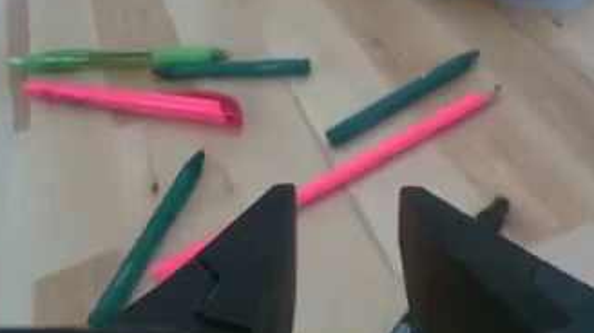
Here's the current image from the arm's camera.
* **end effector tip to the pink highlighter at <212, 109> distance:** 0.18 meters
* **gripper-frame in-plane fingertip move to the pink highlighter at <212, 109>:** left by 0.05 meters; down by 0.04 meters
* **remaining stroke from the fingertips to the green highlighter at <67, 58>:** 0.23 meters
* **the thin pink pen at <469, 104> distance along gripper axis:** 0.15 meters
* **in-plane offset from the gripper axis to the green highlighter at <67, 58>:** left by 0.14 meters; down by 0.04 meters
